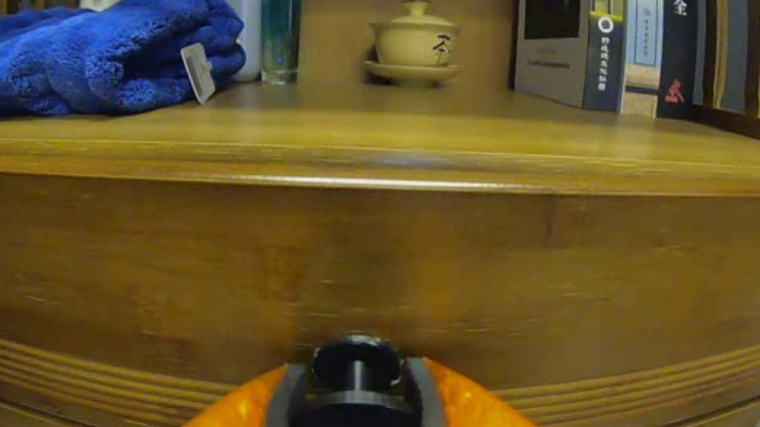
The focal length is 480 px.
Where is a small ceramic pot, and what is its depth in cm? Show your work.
Position in the image: (417, 34)
Edges: (375, 33), (457, 33)
Span in pixels = 457 − 375 = 82 px
True span ≈ 7.4 cm
Depth = focal length × true span / span in pixels = 480 × 7.4 / 82 = 43.3 cm
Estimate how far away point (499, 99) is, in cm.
35.1
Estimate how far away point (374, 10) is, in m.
0.479
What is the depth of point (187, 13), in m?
0.250
